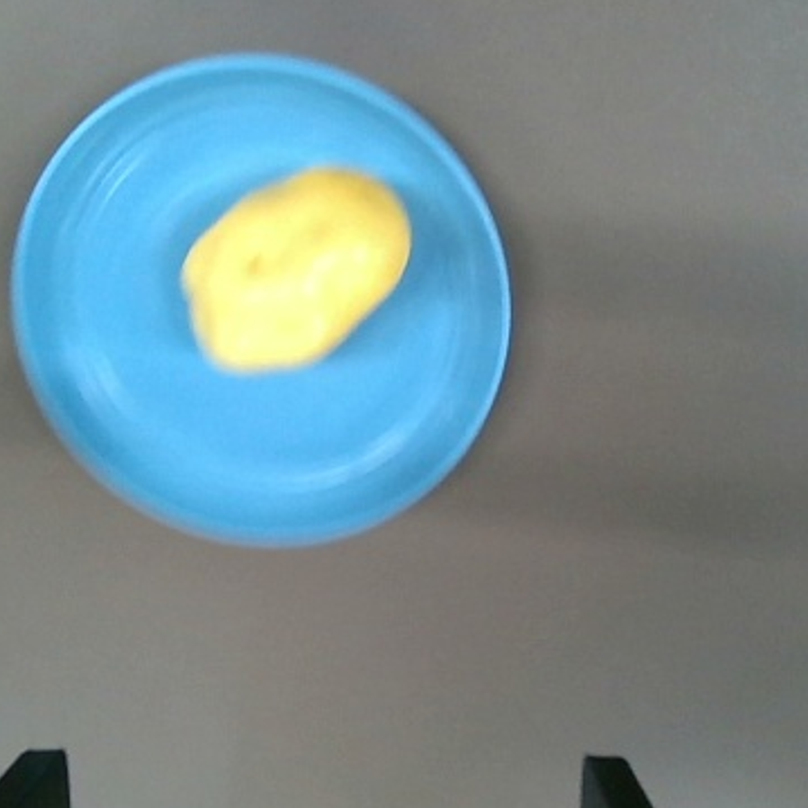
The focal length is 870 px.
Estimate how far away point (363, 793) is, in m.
0.48
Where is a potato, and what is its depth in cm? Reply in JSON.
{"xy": [291, 268], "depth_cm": 31.0}
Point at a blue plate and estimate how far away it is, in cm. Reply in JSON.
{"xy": [307, 455], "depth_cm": 39.0}
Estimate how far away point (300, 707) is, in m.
0.46
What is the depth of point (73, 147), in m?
0.32
